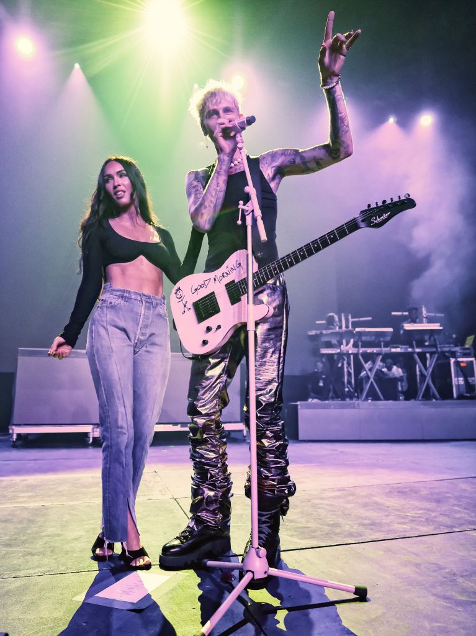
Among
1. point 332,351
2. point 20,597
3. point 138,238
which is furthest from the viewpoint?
point 332,351

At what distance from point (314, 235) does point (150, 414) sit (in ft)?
26.2

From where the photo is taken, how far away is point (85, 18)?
7480mm

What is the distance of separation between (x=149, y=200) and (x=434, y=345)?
23.3ft

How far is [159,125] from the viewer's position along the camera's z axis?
8477mm

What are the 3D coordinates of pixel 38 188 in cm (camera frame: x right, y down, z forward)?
(-368, -238, 773)

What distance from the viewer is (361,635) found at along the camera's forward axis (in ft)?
4.00

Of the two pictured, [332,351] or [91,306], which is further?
[332,351]

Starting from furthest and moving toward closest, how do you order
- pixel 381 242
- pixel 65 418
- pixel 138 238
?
pixel 381 242 → pixel 65 418 → pixel 138 238

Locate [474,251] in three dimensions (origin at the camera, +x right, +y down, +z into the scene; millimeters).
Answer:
(5540, -1563, 9836)

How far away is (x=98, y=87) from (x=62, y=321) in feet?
15.3

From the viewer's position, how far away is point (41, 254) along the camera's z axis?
763 centimetres

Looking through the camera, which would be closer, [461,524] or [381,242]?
[461,524]

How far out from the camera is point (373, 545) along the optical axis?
199cm

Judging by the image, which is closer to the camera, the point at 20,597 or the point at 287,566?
the point at 20,597

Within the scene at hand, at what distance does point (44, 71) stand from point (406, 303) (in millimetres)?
8848

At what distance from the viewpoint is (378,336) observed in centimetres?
803

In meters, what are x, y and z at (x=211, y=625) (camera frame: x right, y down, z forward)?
(-0.08, 0.87, 1.19)

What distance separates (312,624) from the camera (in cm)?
129

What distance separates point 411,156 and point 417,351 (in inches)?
197

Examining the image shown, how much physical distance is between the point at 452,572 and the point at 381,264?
8.80 metres

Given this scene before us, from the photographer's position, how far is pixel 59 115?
7961 millimetres

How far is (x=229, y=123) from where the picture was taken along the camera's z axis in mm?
1873
